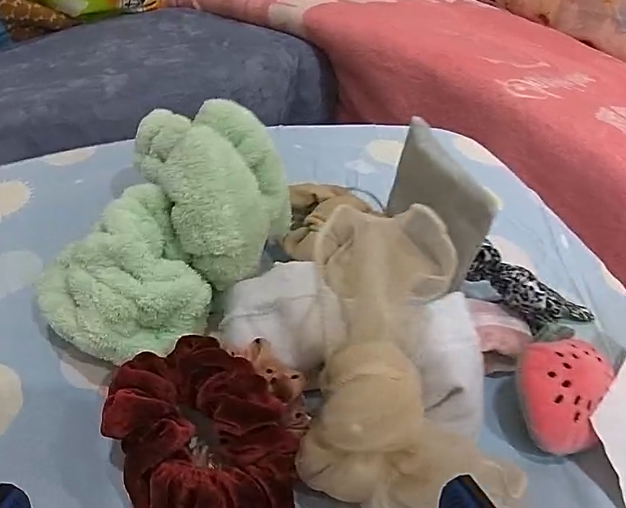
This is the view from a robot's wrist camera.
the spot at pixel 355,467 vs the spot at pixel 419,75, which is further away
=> the spot at pixel 419,75
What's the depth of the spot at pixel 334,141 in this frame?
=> 43.9 centimeters
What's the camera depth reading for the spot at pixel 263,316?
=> 22.0 centimeters
